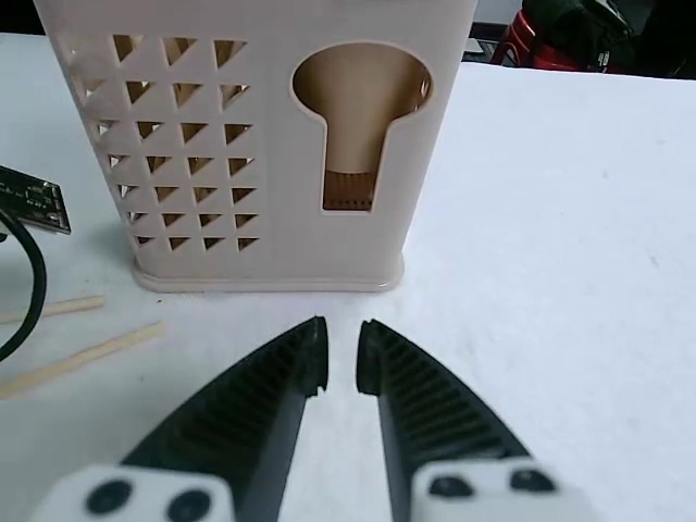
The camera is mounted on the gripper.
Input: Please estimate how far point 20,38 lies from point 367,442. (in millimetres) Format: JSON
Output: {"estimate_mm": 417}
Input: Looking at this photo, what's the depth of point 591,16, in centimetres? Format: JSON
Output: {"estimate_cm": 111.2}
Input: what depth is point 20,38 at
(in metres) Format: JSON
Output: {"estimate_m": 0.391}
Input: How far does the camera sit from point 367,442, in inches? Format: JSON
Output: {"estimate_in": 8.2}
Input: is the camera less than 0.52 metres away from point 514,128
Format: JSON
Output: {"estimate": true}
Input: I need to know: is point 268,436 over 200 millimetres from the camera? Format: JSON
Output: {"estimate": false}
